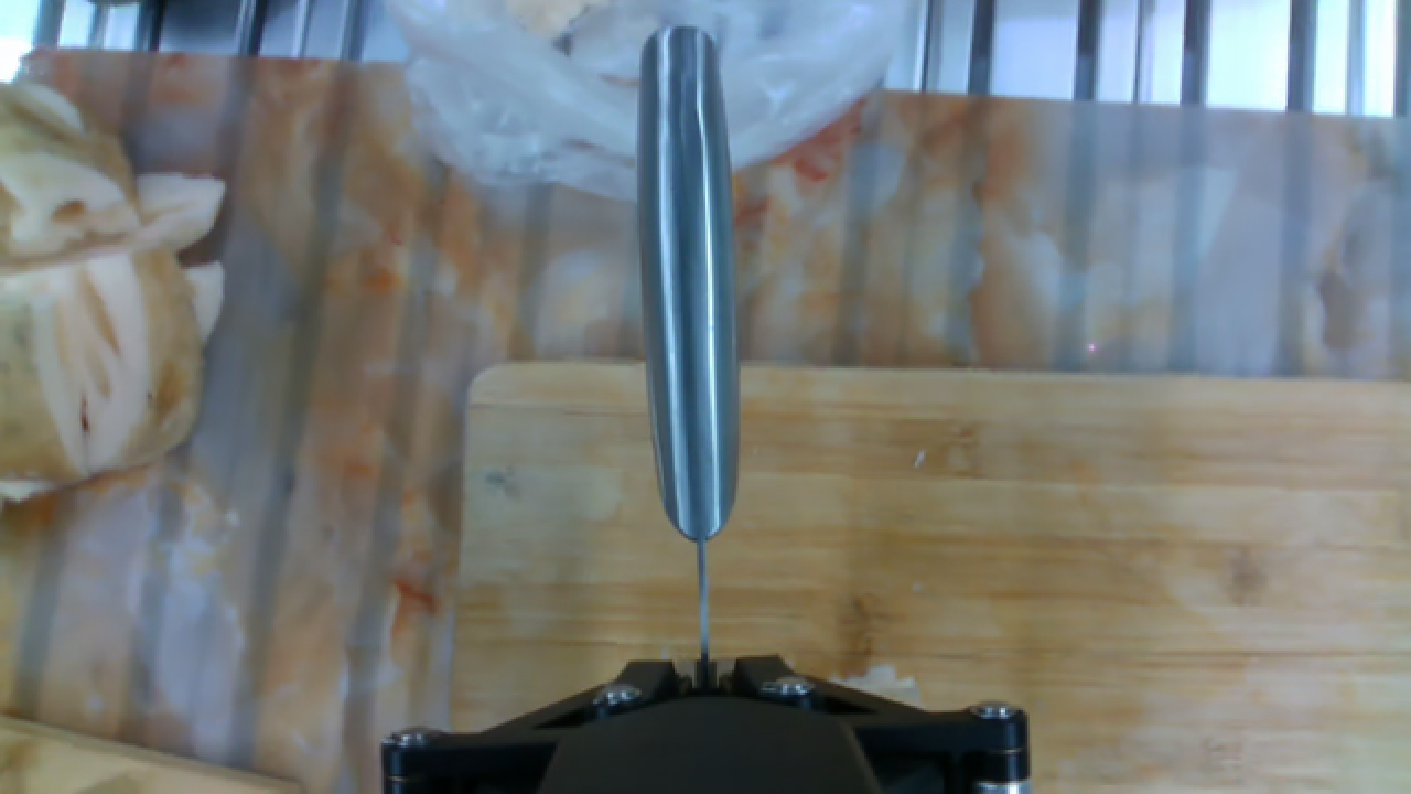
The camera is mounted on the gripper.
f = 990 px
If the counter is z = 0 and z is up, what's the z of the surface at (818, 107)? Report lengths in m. 0.037m
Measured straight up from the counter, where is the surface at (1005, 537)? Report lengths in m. 0.017m
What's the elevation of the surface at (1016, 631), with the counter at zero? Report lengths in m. 0.017m
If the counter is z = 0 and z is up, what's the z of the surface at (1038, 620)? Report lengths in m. 0.017m
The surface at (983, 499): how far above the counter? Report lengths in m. 0.017m
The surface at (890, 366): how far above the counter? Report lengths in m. 0.000m
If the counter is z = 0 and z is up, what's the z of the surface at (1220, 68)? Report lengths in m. 0.000m
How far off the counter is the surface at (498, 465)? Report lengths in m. 0.017m
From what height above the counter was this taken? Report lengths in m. 0.361m
